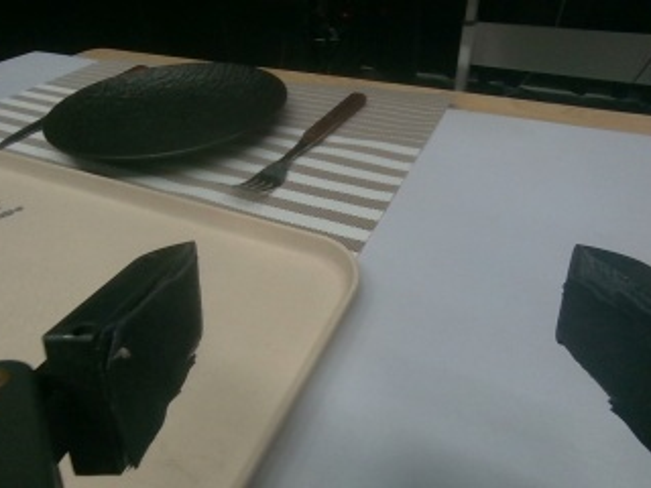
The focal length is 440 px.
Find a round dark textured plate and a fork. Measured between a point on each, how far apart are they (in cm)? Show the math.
Round dark textured plate: at (157, 112), depth ≈ 41.3 cm
Fork: at (267, 179), depth ≈ 32.7 cm
Difference in the image plane ≈ 13.9 cm
Depth difference = 41.3 - 32.7 = 8.6 cm
Distance = √(difference in the image plane² + depth difference²) = √(13.9² + 8.6²) = 16.3 cm
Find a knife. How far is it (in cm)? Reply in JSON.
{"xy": [13, 137], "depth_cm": 40.0}
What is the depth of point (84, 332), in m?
0.061
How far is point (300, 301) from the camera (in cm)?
23.2
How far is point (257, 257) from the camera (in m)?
0.260
